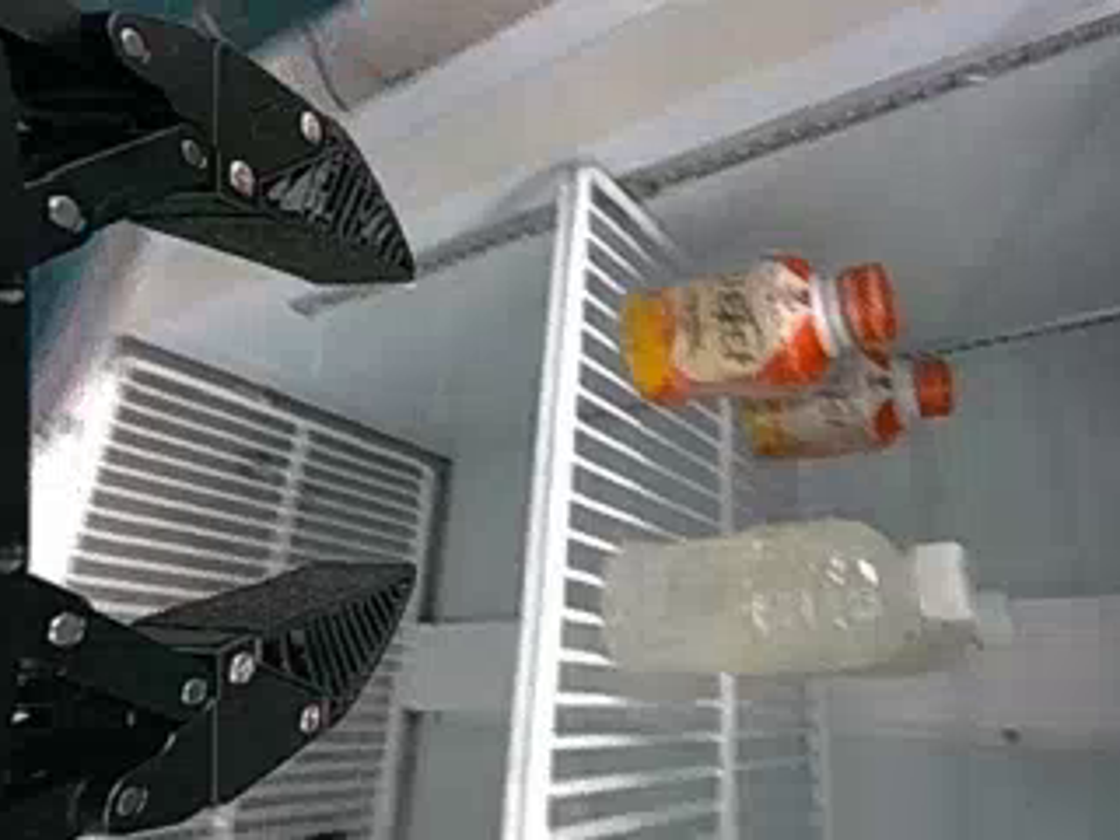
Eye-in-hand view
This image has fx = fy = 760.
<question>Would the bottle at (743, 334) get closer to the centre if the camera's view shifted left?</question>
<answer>no</answer>
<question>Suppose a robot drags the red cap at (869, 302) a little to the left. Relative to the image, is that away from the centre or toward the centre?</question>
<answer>toward the centre</answer>
